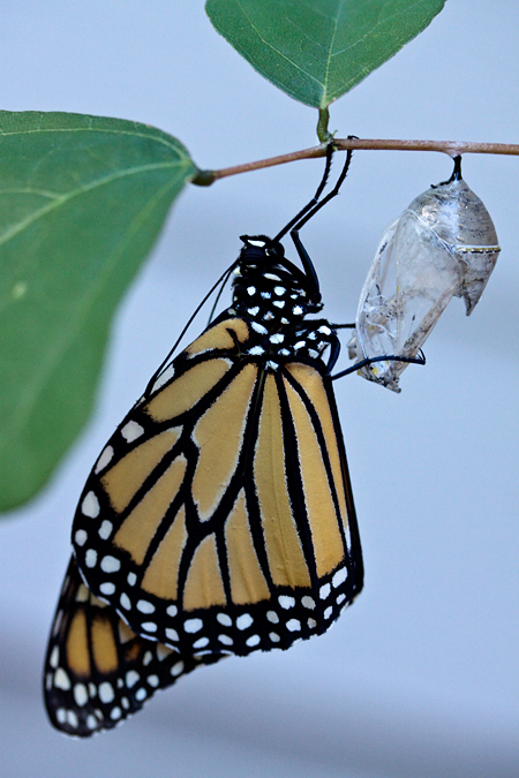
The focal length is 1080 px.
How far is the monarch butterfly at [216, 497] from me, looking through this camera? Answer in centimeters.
13.2 cm.

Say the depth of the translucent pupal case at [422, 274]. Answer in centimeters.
12.1 cm.

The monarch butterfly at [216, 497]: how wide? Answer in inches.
1.3 in.

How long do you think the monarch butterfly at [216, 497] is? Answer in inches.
3.0 in.

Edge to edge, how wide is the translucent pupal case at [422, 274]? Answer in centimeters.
1.2 cm.

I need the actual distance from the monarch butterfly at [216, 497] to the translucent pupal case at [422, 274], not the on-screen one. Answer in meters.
0.037 m.

